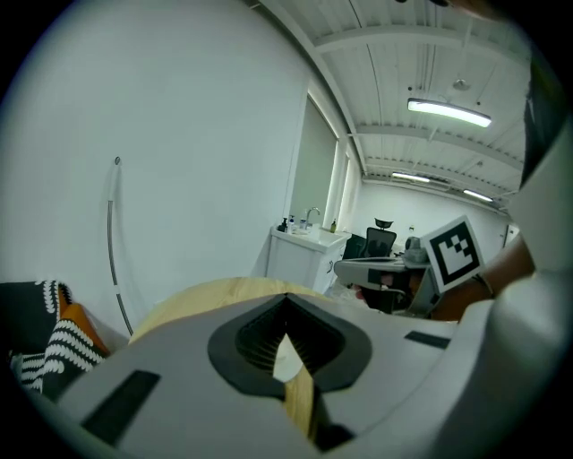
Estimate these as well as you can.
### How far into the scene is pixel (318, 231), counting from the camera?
1.59 metres or so.

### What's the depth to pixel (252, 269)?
Around 1.07 metres.

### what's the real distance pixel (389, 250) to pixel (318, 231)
That's roughly 1.36 metres.

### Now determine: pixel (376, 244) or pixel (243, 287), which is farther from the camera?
Pixel (376, 244) is deeper.

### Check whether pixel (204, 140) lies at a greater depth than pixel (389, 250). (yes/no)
No.

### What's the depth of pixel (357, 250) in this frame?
2.12 metres, roughly.

